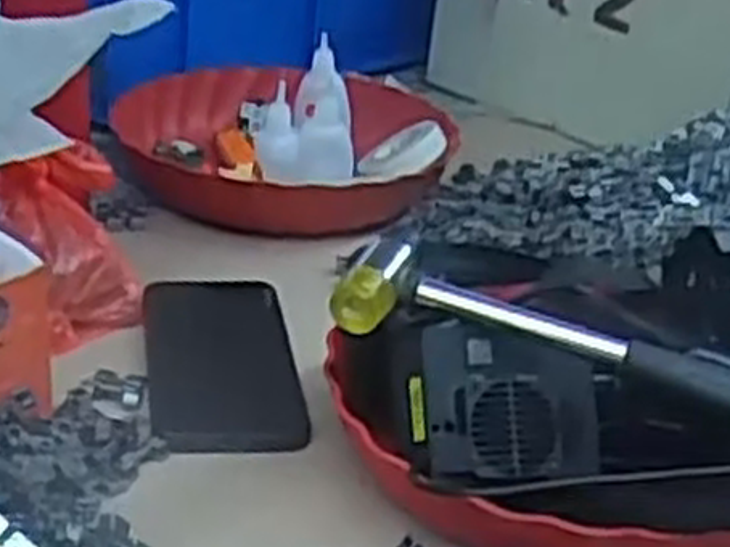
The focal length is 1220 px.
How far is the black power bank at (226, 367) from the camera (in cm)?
66.4
